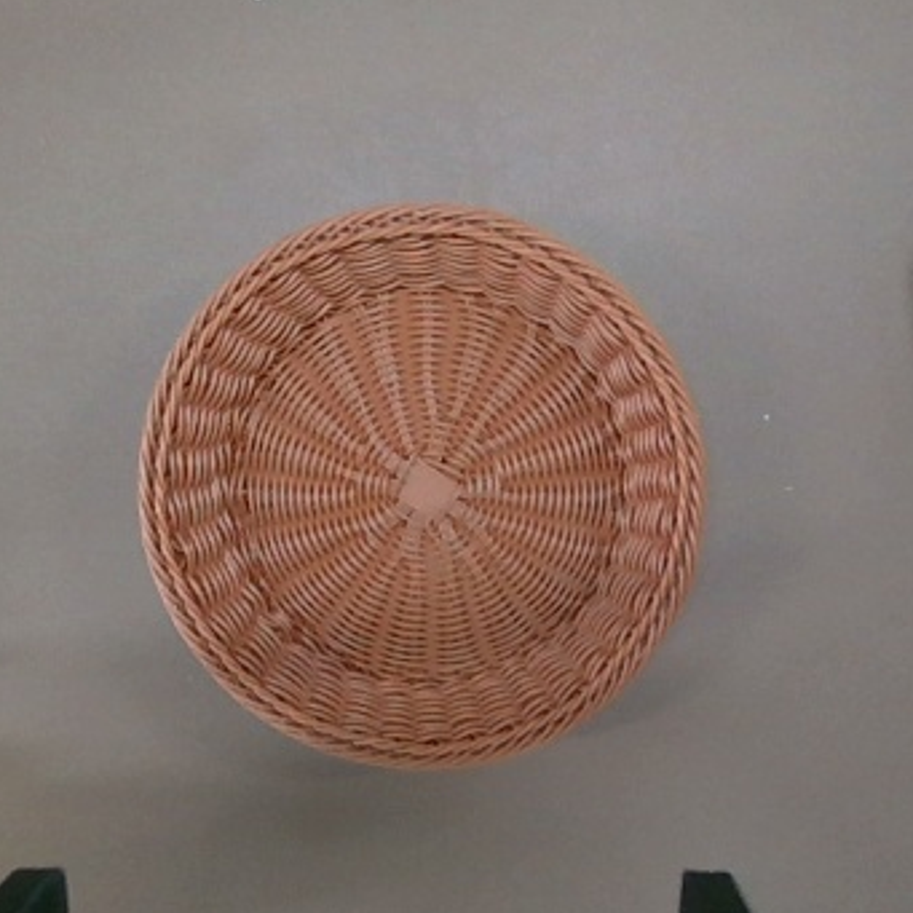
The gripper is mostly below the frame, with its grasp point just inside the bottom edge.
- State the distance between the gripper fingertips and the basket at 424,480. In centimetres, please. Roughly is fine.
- 43 centimetres
